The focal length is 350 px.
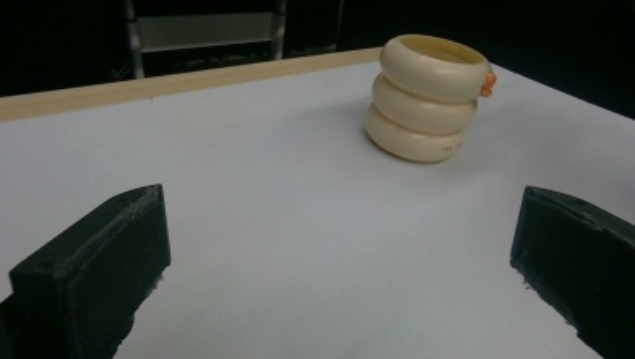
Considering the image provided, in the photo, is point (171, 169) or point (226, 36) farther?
point (226, 36)

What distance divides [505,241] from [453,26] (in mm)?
1353

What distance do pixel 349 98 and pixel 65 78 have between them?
133.0 centimetres

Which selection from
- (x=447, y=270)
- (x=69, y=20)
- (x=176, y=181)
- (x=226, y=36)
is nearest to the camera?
(x=447, y=270)

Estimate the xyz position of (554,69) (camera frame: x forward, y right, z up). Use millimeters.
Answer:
(1217, 815, 380)

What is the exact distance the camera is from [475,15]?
1.33 m

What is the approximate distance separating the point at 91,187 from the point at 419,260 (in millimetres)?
243

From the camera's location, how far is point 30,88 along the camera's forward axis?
1.27 m

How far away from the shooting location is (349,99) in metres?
0.44

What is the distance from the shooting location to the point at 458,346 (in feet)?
0.67

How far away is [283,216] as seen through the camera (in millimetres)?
261

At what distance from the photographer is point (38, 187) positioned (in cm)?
24.3

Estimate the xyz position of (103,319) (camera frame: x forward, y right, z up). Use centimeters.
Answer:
(6.2, -3.8, -2.5)

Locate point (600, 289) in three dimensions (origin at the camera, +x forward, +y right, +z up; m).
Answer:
(0.069, 0.054, -0.021)

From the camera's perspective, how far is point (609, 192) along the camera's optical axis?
36.6 centimetres

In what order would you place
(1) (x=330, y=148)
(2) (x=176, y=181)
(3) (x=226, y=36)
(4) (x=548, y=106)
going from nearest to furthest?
(2) (x=176, y=181), (1) (x=330, y=148), (4) (x=548, y=106), (3) (x=226, y=36)

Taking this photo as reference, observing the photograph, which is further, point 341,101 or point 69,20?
point 69,20

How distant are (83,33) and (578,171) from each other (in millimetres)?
1460

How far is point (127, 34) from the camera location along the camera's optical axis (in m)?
1.39

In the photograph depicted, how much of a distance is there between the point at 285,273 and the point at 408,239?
0.10 metres

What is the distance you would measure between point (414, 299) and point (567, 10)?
52.42 inches

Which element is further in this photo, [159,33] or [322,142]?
[159,33]

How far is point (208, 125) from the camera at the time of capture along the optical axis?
1.118 ft
